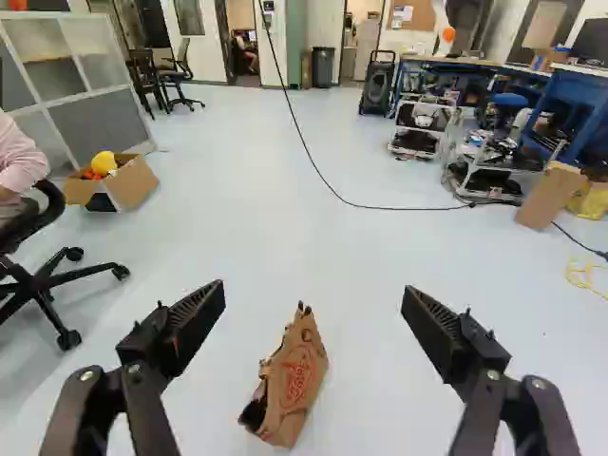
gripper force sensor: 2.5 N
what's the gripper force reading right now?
2.5 N

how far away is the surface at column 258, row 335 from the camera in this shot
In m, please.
1.02

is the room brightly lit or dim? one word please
bright

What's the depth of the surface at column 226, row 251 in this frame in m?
1.42

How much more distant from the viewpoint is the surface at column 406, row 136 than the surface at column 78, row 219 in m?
1.13

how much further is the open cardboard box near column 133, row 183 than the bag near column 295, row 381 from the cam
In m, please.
0.97

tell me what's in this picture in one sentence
a robot gripper's two black fingers are over a pale floor with a crumpled brown paper item on it, in a workshop-like room with chairs, boxes, carts and a long black cable.

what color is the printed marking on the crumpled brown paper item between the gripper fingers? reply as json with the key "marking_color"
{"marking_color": "red"}

